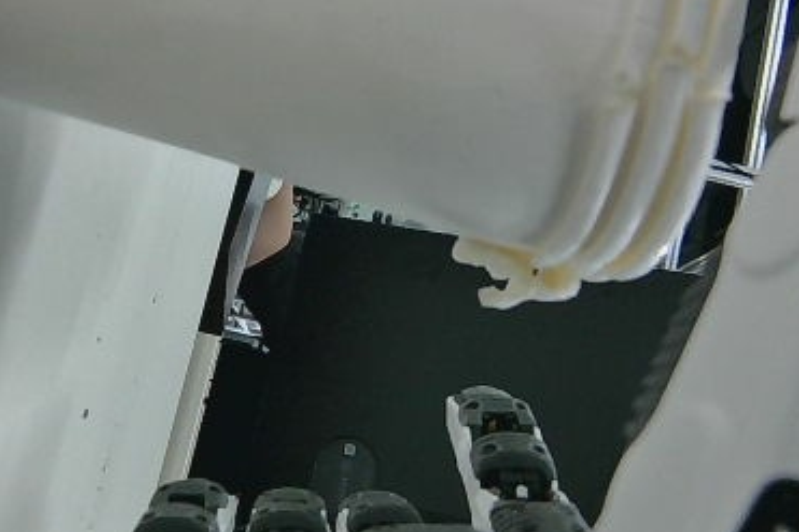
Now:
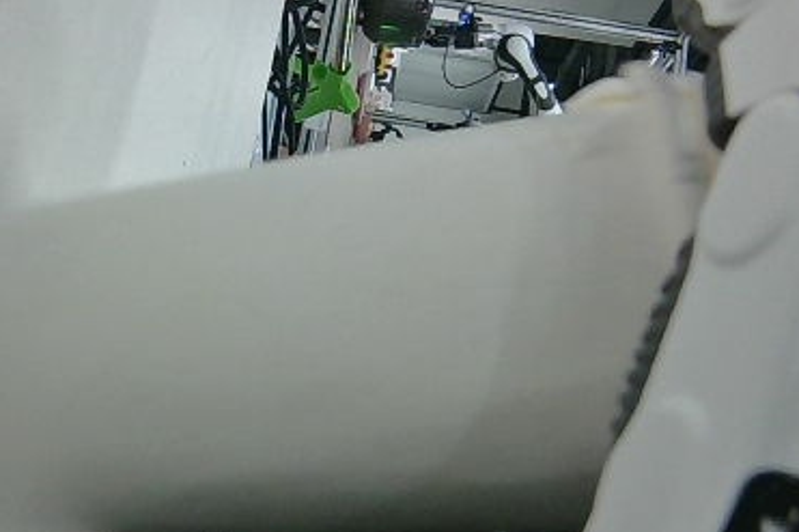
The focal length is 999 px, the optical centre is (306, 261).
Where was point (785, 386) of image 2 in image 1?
moved
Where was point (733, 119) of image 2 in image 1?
on the gripper
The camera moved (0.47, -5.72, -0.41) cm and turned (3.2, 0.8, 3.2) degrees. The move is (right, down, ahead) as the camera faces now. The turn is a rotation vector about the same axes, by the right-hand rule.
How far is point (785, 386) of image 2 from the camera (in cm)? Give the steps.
In image 1: it moved, so can't triangulate
Estimated depth ≈ 8.3 cm
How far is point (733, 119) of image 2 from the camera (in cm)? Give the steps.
In image 1: it moves with the camera, so can't triangulate
Estimated depth ≈ 9.6 cm
